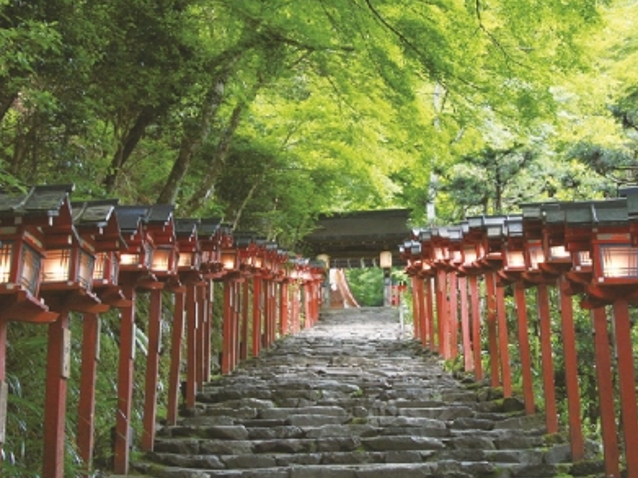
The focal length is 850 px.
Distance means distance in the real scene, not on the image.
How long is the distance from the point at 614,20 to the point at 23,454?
58.4 ft

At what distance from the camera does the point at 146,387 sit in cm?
1209

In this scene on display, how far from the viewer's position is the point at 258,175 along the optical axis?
73.9 feet

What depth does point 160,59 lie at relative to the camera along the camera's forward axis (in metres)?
11.9

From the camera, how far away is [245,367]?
62.0ft

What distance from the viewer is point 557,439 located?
1185 cm

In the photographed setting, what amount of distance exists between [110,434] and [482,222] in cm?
685

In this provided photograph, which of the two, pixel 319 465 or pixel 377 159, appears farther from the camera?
pixel 377 159

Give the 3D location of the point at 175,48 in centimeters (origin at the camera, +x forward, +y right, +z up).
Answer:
(1205, -203, 270)

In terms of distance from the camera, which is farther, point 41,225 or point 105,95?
point 105,95

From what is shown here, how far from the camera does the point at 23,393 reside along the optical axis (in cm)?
907

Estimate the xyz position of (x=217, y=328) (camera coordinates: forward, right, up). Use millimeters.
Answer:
(19882, -2346, -2085)

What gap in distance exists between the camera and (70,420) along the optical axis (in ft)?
32.4

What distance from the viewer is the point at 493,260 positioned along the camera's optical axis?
554 inches

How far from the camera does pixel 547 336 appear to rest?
11.6m

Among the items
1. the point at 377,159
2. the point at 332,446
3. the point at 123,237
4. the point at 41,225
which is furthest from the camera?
the point at 377,159

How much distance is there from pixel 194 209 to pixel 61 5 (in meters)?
9.90

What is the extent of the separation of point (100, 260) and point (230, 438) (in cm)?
484

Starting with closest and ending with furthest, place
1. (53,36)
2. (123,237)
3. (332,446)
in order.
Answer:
(53,36)
(123,237)
(332,446)

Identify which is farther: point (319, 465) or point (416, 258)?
point (416, 258)

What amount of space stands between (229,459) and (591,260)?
5.62 meters

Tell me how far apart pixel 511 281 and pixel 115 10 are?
705cm

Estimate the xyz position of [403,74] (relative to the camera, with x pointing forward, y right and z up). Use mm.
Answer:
(11179, 1129, 2192)
